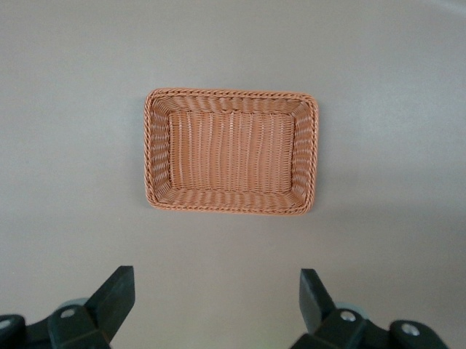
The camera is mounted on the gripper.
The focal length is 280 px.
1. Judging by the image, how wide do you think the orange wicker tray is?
24.2 cm
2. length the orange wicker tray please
34.2 cm
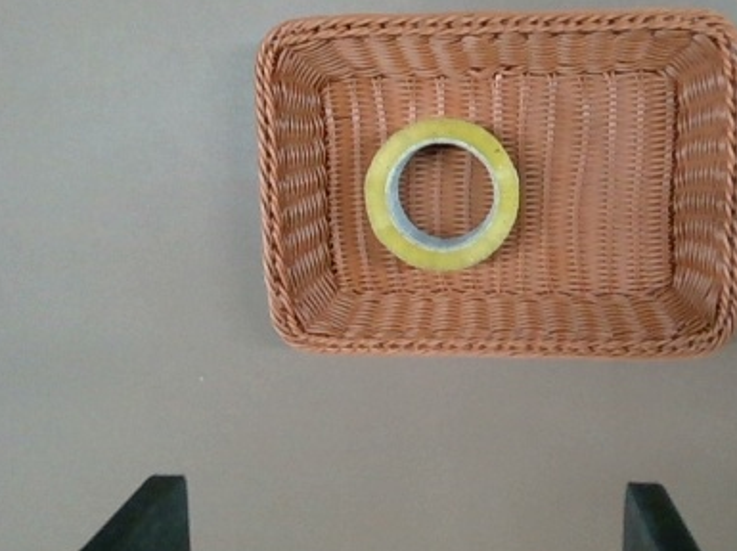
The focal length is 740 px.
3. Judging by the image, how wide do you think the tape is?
11.0 cm
